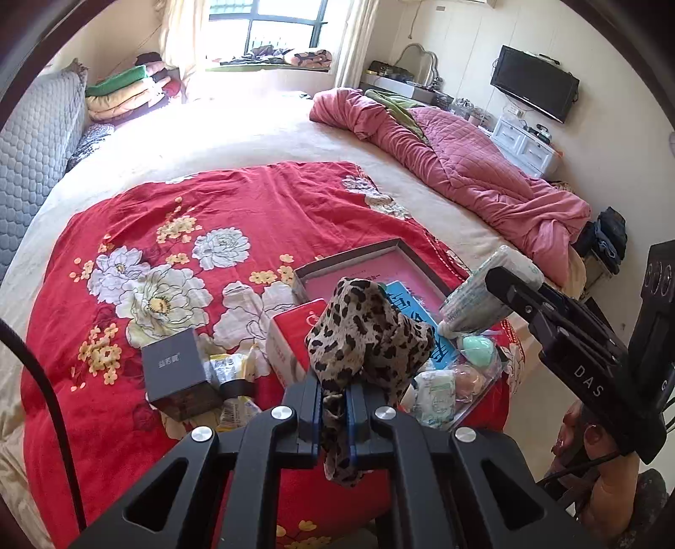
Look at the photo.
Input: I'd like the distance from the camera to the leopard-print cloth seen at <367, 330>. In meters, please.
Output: 0.103 m
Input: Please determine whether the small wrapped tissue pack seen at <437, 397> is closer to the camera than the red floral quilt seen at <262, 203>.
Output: Yes
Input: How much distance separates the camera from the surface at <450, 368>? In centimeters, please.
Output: 33.8 cm
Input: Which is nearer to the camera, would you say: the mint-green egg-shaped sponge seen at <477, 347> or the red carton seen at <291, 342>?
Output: The red carton
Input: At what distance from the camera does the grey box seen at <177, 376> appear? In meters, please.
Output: 0.220 m
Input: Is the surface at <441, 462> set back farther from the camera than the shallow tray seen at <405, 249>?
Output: No
